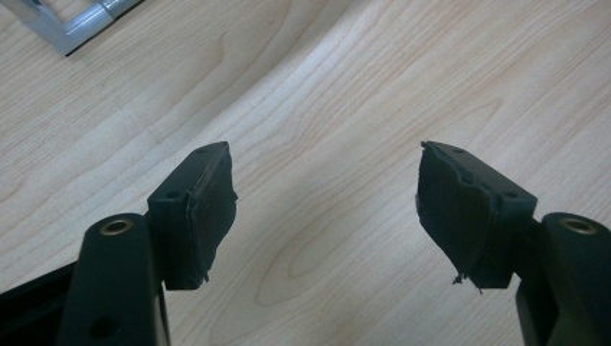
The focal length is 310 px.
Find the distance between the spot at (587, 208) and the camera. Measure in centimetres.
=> about 17.0 centimetres
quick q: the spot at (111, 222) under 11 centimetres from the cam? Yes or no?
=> yes
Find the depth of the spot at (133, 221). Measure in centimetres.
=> about 7.4 centimetres
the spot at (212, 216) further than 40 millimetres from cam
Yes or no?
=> yes
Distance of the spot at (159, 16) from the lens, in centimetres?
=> about 18.3 centimetres
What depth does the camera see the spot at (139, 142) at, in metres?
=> about 0.171 metres
